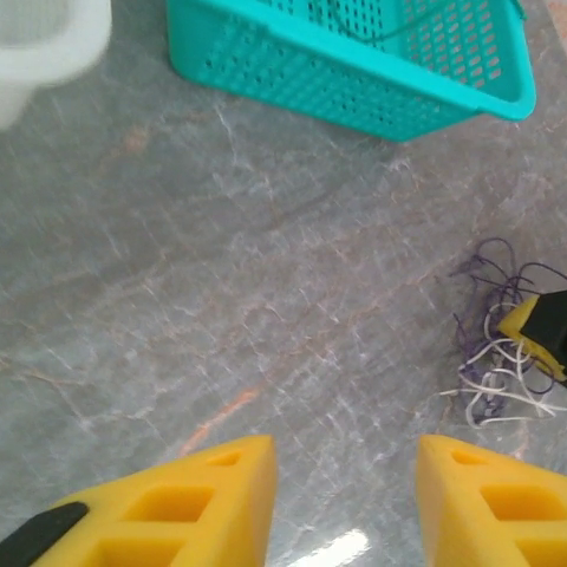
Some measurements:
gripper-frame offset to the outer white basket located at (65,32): 10.4 cm left / 8.2 cm up / 12.2 cm forward
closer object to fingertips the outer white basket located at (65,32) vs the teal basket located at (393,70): outer white basket
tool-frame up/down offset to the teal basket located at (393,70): 6.7 cm up
